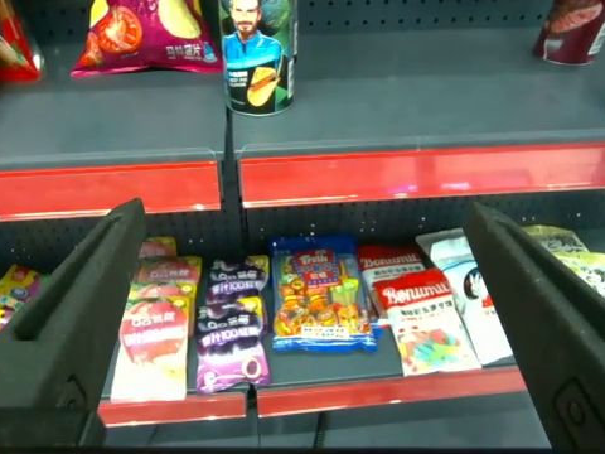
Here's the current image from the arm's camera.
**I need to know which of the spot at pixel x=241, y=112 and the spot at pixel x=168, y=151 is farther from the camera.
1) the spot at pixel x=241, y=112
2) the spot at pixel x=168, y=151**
1) the spot at pixel x=241, y=112

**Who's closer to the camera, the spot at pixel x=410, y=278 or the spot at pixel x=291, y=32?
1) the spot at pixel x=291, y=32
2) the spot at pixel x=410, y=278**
1) the spot at pixel x=291, y=32

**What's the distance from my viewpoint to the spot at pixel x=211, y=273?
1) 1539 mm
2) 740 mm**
2) 740 mm

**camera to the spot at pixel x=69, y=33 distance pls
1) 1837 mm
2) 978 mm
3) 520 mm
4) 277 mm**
3) 520 mm

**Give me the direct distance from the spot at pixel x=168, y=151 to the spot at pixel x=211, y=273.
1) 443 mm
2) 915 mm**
1) 443 mm

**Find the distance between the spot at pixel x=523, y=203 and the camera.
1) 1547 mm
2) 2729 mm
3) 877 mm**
3) 877 mm

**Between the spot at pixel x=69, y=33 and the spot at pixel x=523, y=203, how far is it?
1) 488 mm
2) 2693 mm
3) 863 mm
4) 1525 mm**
3) 863 mm

